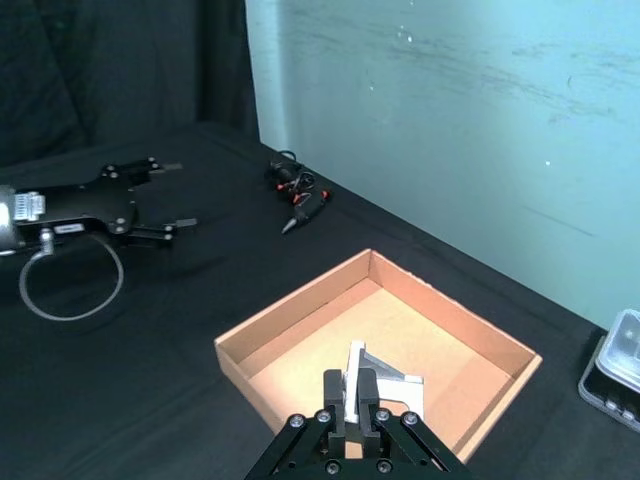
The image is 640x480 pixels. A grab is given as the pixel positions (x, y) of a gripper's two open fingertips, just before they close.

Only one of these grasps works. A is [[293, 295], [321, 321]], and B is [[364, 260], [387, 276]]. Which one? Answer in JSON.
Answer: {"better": "A", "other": "finger_hits_object"}

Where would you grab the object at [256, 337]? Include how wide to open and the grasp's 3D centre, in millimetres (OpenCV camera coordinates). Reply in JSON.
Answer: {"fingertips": [[462, 421], [493, 462]], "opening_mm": 34, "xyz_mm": [123, 156, 304]}

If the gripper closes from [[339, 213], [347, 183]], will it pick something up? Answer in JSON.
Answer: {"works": false, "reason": "misses"}

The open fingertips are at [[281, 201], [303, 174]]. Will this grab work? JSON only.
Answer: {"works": true}

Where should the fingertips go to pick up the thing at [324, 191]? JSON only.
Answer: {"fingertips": [[278, 199], [319, 181]]}

